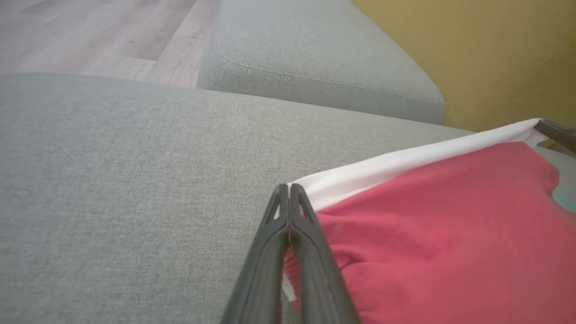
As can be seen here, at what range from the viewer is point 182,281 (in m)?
0.112

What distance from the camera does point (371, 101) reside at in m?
0.444

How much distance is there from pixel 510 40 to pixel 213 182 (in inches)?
25.14

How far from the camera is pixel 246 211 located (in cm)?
14.6

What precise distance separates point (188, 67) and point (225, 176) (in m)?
0.984

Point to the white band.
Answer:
(404, 162)

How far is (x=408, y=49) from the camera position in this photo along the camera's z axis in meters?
0.689

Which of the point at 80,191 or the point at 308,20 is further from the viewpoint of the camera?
the point at 308,20

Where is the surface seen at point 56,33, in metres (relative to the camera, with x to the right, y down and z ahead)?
(-1.012, -0.602, 0.888)

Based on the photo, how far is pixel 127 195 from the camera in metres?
0.136

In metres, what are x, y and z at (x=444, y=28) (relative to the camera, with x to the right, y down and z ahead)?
(0.423, -0.386, 0.570)

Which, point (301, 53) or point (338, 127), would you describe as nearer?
point (338, 127)

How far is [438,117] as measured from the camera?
0.518m

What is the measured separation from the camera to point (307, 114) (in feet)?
0.831

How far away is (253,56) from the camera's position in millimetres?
390

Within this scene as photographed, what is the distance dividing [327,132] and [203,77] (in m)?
0.313
